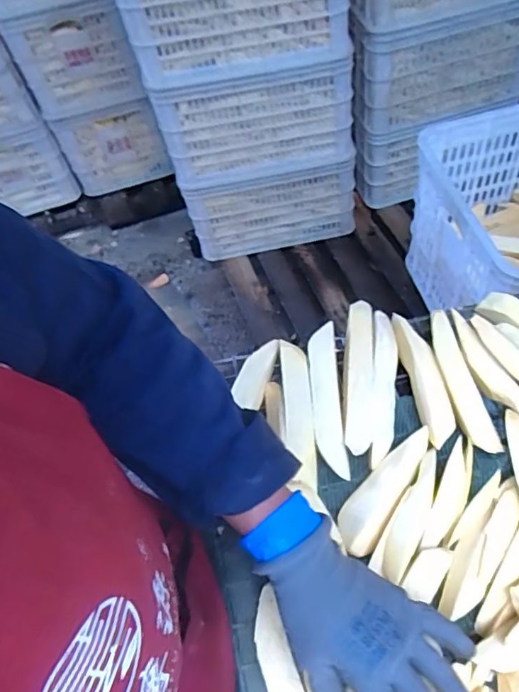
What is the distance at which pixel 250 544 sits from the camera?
38.3cm

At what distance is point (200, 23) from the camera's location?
50.26 inches

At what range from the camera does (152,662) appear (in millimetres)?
223

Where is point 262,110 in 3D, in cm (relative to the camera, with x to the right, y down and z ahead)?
(2.0, -59.8, 144.8)

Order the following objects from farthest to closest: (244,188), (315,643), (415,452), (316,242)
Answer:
(316,242) → (244,188) → (415,452) → (315,643)

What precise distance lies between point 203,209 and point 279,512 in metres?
1.40

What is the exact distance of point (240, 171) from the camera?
1.56m

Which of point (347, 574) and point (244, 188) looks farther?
point (244, 188)

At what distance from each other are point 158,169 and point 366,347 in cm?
157.2

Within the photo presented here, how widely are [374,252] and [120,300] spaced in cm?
143.5

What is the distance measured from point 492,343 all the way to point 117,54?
153.8cm

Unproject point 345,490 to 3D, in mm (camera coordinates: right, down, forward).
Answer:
(89, 148, 527)

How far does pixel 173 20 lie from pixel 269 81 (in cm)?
24.6

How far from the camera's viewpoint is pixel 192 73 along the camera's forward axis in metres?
1.36

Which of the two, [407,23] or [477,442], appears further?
[407,23]

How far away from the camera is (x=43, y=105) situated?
69.61 inches

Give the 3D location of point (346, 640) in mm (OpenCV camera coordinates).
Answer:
(62, 209, 359)

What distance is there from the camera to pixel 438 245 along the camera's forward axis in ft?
3.09

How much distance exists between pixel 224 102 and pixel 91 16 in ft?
1.65

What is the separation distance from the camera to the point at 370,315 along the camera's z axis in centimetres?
62.5

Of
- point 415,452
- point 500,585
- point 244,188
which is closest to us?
point 500,585

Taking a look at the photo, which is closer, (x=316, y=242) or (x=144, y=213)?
(x=316, y=242)

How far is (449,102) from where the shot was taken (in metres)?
1.55
